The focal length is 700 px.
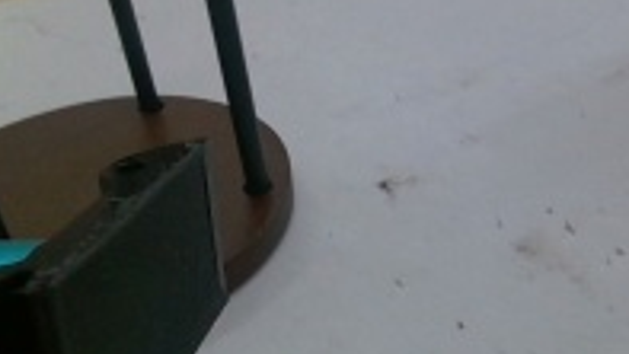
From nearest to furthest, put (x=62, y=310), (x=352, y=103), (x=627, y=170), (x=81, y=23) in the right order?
(x=62, y=310)
(x=627, y=170)
(x=352, y=103)
(x=81, y=23)

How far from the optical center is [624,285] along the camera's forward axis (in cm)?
17.3

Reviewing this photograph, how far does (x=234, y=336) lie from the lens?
6.83 inches

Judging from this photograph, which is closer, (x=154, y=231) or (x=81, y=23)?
(x=154, y=231)

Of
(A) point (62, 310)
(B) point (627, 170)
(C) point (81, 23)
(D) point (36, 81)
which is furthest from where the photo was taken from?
(C) point (81, 23)

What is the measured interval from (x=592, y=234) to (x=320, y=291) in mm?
80

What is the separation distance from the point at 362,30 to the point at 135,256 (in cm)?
25.5

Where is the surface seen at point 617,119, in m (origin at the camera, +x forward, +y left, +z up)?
(0.241, -0.112, 0.021)

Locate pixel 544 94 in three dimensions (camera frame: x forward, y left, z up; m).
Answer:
(0.260, -0.090, 0.033)

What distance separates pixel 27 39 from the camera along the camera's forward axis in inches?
12.96

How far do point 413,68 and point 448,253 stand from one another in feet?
0.38

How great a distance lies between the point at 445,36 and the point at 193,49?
0.362ft

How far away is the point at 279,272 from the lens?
0.626 ft

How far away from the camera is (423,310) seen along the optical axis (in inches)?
6.84

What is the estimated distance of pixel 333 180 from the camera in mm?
224

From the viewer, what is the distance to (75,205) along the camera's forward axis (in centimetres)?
20.6

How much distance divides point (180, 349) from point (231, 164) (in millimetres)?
131

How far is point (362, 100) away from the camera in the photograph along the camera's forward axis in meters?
0.27

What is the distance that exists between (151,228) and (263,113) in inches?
7.12

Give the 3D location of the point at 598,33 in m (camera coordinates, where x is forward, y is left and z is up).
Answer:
(0.303, -0.131, 0.067)

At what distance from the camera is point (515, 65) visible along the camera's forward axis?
0.924 ft

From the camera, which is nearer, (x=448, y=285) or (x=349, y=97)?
(x=448, y=285)

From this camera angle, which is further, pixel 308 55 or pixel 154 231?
pixel 308 55
